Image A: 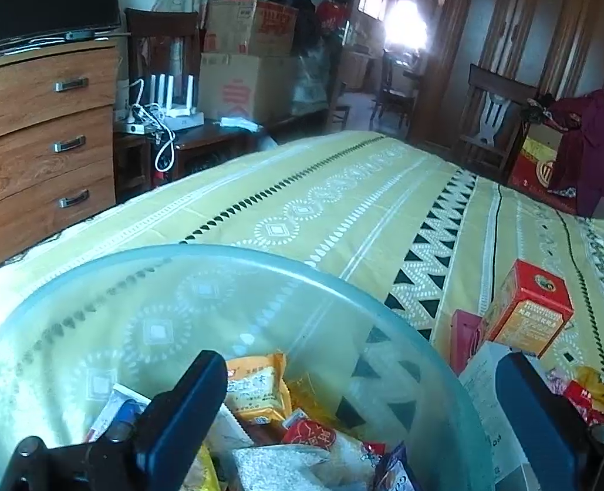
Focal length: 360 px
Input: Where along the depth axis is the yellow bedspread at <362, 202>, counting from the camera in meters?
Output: 0.756 metres
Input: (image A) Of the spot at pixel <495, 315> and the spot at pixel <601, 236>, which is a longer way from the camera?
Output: The spot at pixel <601, 236>
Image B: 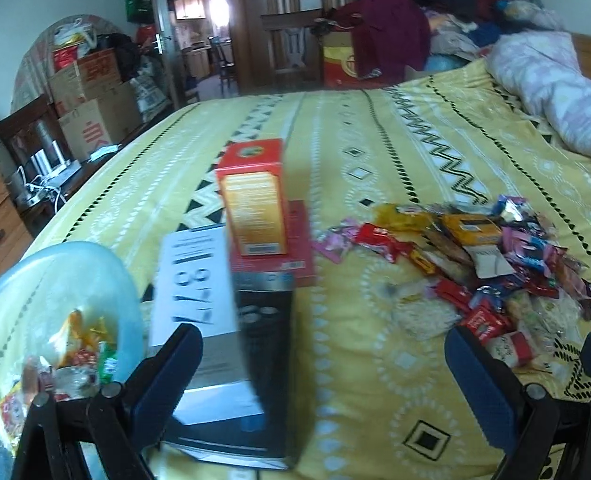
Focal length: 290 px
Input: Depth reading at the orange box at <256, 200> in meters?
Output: 0.328 metres
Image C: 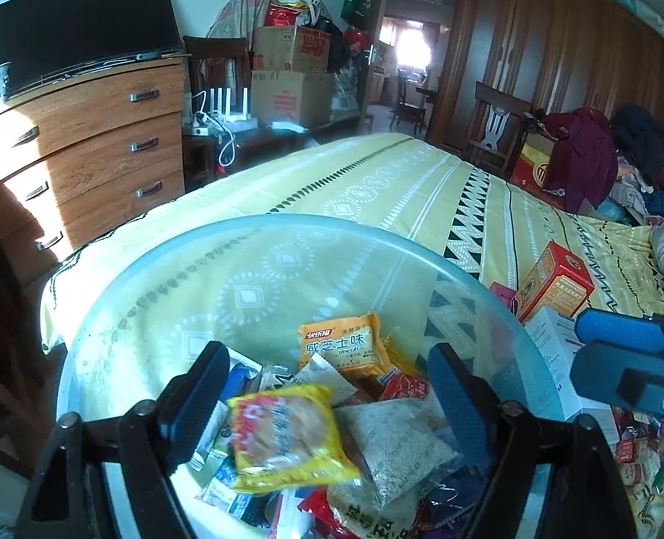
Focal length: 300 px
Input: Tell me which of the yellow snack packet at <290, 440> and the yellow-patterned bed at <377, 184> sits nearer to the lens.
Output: The yellow snack packet
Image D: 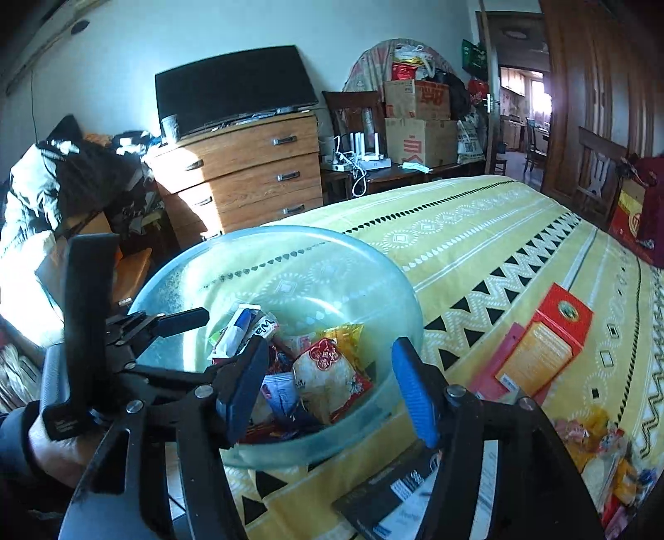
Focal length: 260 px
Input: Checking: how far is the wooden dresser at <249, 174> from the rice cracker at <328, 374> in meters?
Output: 1.013 metres
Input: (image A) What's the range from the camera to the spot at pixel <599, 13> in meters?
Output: 1.144 metres
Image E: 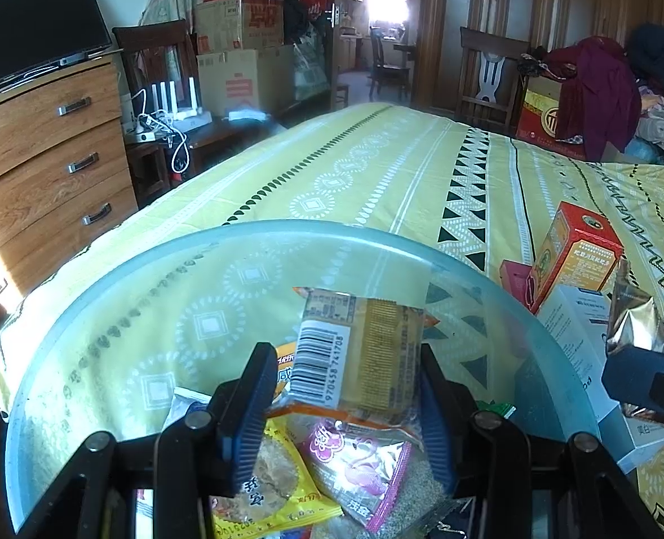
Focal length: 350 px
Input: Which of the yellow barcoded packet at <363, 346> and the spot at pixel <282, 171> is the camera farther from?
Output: The spot at pixel <282, 171>
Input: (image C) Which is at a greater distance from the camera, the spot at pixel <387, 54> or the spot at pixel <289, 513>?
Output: The spot at pixel <387, 54>
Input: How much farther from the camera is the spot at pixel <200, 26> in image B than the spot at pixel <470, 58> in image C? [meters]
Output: 2.017 metres
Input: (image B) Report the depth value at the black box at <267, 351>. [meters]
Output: 0.220 metres
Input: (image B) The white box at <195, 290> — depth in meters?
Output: 0.194 metres
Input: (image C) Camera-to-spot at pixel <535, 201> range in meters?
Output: 0.986 metres
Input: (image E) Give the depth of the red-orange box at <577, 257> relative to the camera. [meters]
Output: 0.303 metres
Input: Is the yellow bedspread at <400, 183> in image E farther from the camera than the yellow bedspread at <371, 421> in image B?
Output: Yes
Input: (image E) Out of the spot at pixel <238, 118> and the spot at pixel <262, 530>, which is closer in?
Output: The spot at pixel <262, 530>
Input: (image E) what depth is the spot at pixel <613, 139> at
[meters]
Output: 1.140 metres
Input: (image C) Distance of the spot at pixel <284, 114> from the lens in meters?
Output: 1.377 metres
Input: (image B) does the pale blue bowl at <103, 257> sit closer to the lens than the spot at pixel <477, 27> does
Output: Yes
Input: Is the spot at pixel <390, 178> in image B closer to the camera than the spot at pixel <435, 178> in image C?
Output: Yes
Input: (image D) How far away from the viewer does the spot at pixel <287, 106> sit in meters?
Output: 1.070 metres
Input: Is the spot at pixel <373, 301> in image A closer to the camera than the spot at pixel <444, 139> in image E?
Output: Yes
